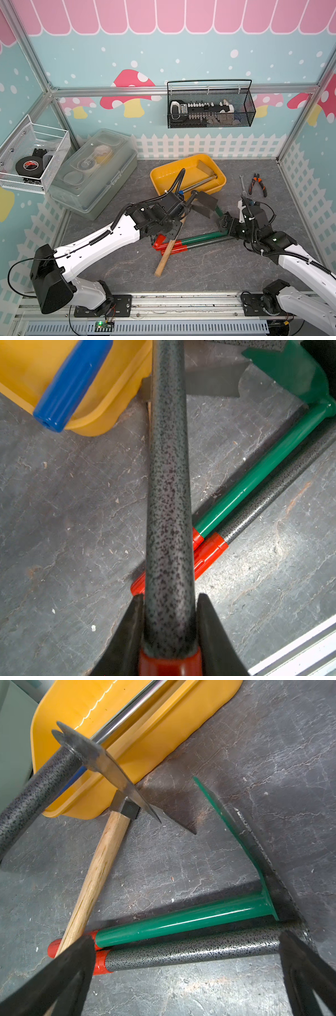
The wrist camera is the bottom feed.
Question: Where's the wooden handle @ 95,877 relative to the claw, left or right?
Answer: The answer is left.

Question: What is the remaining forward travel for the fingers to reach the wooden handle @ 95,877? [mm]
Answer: Looks like 145 mm.

